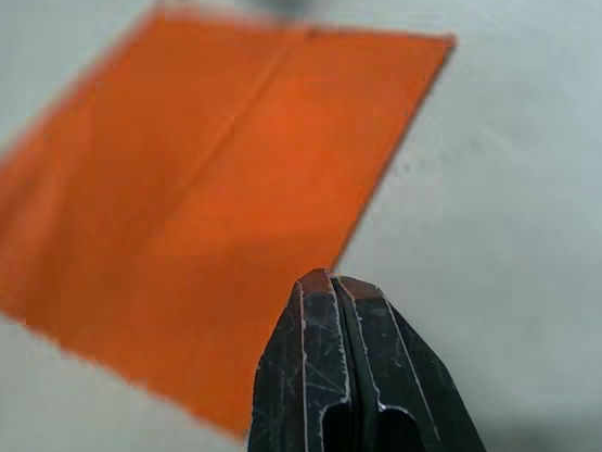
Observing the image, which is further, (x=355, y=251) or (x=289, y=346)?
(x=355, y=251)

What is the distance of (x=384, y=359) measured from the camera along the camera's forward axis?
0.065 metres

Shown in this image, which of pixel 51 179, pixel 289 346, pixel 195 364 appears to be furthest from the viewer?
pixel 51 179

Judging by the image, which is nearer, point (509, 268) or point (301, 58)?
point (509, 268)

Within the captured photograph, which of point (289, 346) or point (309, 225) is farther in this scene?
point (309, 225)

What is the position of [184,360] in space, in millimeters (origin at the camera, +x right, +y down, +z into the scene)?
(-28, 32, 100)

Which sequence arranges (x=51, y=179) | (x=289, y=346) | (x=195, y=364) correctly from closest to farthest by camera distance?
(x=289, y=346), (x=195, y=364), (x=51, y=179)

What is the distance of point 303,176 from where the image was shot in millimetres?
126

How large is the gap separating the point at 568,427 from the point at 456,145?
82 mm

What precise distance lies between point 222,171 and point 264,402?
3.38 inches

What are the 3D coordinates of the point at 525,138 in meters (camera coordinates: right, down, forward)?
(0.070, -0.027, 0.131)

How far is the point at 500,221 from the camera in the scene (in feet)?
0.387

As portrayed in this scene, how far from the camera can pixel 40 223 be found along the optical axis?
130mm

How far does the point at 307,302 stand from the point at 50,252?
92 mm

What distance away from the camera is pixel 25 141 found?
160 millimetres

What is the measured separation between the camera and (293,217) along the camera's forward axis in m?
0.119

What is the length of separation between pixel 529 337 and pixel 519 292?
0.012 meters

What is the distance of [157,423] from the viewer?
0.323 ft

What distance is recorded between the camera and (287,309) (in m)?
0.076

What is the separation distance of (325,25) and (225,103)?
55 mm

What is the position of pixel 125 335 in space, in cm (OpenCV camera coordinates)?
(-4.6, 2.8, 11.0)

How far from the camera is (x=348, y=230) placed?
0.383ft

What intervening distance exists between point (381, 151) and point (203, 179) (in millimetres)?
56
